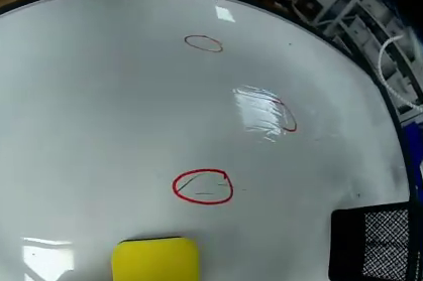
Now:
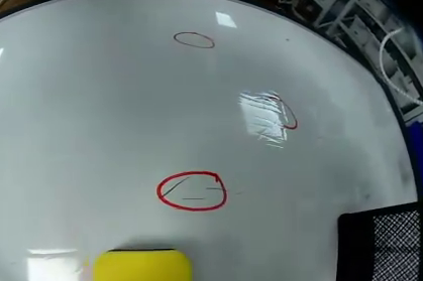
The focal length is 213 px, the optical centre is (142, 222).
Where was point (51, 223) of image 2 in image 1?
[64, 213]
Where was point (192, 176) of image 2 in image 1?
[203, 173]
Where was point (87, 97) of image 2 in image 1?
[99, 91]
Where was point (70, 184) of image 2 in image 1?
[83, 176]
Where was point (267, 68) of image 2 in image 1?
[269, 72]
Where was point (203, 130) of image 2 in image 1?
[211, 129]
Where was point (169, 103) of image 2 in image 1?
[179, 101]
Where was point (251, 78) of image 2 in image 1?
[255, 81]
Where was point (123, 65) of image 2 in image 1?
[134, 62]
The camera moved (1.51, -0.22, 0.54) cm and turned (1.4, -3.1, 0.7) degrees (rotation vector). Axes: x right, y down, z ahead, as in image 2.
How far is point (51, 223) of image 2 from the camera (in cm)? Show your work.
In image 1: (64, 213)
Lens distortion: too large to triangulate
Estimated depth ≈ 13.1 cm
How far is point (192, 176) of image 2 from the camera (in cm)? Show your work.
In image 1: (203, 173)
Lens distortion: small
Without the rotation = (203, 173) rotated by (-1.4, 3.1, -0.7) degrees = (215, 177)
Parallax in x = 215 - 192 = 23 px
Pixels from centre = 215 - 142 = 73 px
Depth = (focal length · move right - pixels from centre · move ahead) / parallax = (213 · 1.51 - 73 · 0.54) / 23 = (321.63 - 39.42) / 23 = 282.21 / 23 = 12.3 cm
